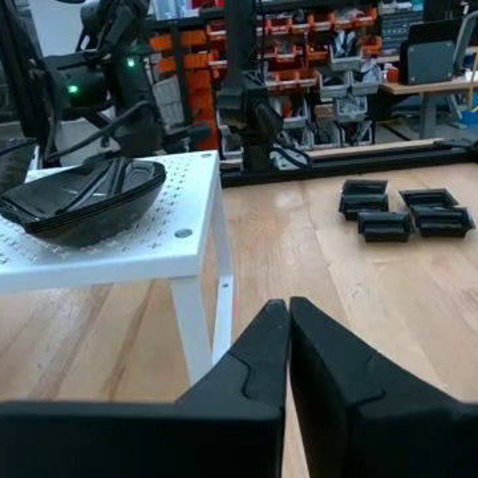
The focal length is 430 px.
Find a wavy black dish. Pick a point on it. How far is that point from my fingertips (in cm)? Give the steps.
Where the fingertips would meet: at (281, 315), depth ≈ 10.9 cm
Wavy black dish: at (72, 207), depth ≈ 20.9 cm
Forward = object depth − fingertip depth = 20.9 − 10.9 = 10.0 cm
Right of the fingertips ≈ -9.2 cm
Down from the fingertips ≈ -3.5 cm
Total distance = √(forward² + right² + down²) = √(10.0² + (-9.2)² + (-3.5)²) = 14.0 cm
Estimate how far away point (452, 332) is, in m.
0.341
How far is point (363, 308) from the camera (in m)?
0.385
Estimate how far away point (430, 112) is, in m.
2.459
